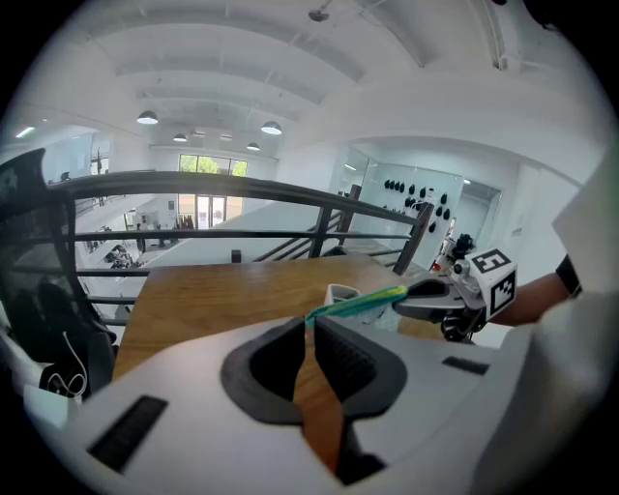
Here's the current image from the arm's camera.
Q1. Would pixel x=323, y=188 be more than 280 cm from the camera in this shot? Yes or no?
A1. Yes

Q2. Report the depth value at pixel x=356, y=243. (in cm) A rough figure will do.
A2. Around 365 cm

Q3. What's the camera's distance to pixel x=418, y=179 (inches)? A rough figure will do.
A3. Around 121 in

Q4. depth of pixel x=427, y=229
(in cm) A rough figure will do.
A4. Around 299 cm

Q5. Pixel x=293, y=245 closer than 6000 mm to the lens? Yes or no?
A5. Yes

